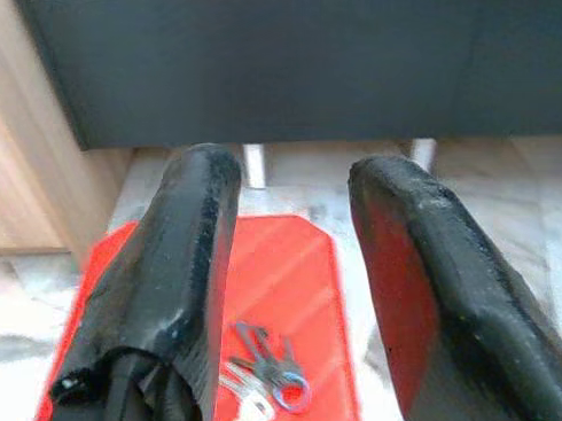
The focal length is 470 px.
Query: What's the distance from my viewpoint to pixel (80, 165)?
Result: 0.990 m
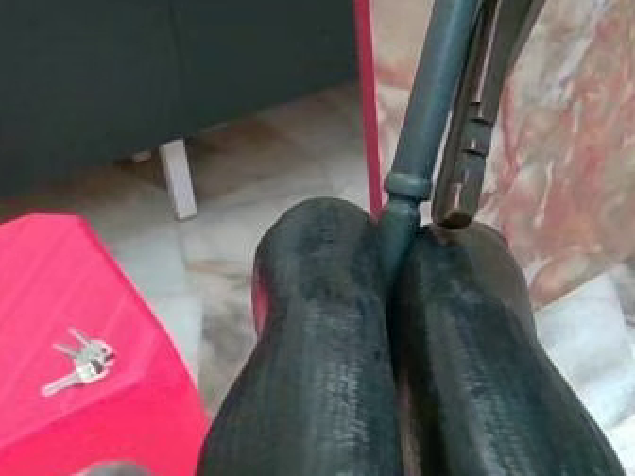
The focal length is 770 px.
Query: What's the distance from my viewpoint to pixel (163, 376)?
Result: 0.596 m
